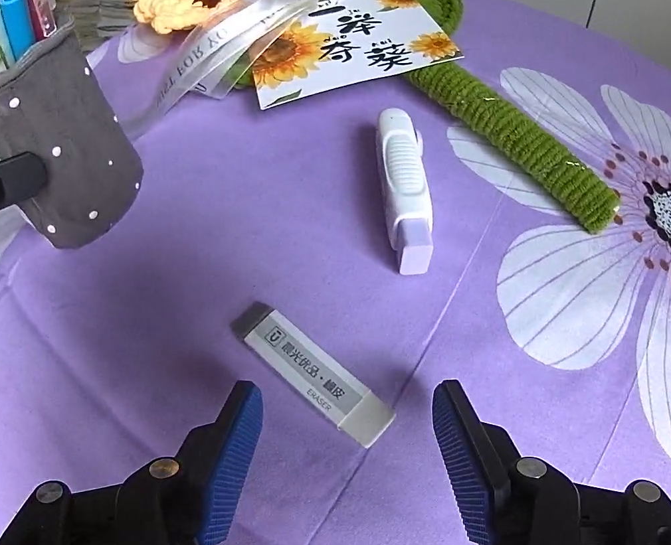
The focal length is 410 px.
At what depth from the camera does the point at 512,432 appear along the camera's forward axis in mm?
122

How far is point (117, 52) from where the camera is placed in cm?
29.0

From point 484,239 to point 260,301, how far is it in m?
0.09

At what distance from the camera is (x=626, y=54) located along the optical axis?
250 mm

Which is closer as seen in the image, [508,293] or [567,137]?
[508,293]

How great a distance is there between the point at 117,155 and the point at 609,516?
0.22 meters

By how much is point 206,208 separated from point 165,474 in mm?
131

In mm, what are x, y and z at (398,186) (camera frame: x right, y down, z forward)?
(23, -32, 148)

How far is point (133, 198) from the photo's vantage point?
0.612 feet

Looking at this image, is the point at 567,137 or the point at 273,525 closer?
the point at 273,525

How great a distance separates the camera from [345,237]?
167 millimetres

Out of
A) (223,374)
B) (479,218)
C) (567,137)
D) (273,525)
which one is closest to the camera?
(273,525)

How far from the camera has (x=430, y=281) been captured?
0.504 ft

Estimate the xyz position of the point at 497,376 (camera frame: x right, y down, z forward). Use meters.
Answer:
(0.057, 0.036, 0.132)

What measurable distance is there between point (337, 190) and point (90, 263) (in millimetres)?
121

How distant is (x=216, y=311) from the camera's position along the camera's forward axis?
15.3cm

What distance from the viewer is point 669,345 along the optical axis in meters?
0.13

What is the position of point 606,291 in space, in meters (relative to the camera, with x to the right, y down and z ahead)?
(0.114, 0.007, 0.145)

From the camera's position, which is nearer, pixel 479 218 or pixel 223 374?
pixel 223 374

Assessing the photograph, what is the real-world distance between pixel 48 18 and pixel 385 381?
0.19 meters

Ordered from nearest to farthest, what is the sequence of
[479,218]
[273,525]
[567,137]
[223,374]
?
[273,525], [223,374], [479,218], [567,137]

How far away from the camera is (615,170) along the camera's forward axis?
179 millimetres

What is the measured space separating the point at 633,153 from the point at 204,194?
237 millimetres
